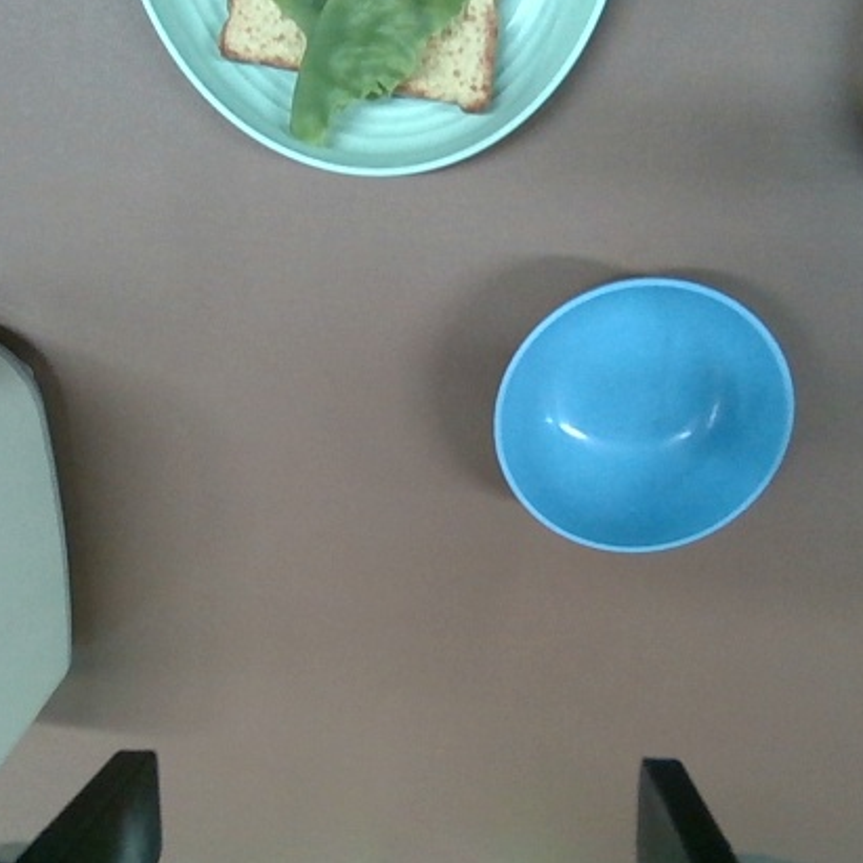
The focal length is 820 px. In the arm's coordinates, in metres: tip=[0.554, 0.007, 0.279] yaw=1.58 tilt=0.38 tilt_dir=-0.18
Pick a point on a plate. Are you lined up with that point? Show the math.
Plate: pixel (395, 137)
Where the gripper would land: (470, 365)
Offset right in the image ≈ -0.032 m
Offset up in the image ≈ 0.111 m
Image right, in the arm's axes = (cos(yaw), sin(yaw)) = (cos(1.58), sin(1.58)) = (-0.009, 1.000)
Image up, in the arm's axes = (-sin(yaw), cos(yaw)) = (-1.000, -0.009)
Move = offset right × image right + offset up × image up = -0.032 × (-0.009, 1.000) + 0.111 × (-1.000, -0.009) = (-0.111, -0.033) m
Goal = tip + move = (0.554, 0.007) + (-0.111, -0.033) = (0.443, -0.026) m
Length of the move = √((-0.111)² + (-0.033)²) = 0.116 m
Lined up (within 0.02 m)? 0.116 ≥ 0.02, so no
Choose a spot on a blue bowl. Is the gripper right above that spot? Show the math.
Blue bowl: pixel (647, 400)
Where the gripper would land: (470, 365)
Offset right in the image ≈ 0.091 m
Offset up in the image ≈ -0.015 m
Image right, in the arm's axes = (cos(yaw), sin(yaw)) = (cos(1.58), sin(1.58)) = (-0.009, 1.000)
Image up, in the arm's axes = (-sin(yaw), cos(yaw)) = (-1.000, -0.009)
Move = offset right × image right + offset up × image up = 0.091 × (-0.009, 1.000) + (-0.015) × (-1.000, -0.009) = (0.014, 0.091) m
Goal = tip + move = (0.554, 0.007) + (0.014, 0.091) = (0.568, 0.098) m
Length of the move = √(0.014² + 0.091²) = 0.092 m
Lined up (within 0.02 m)? 0.092 ≥ 0.02, so no
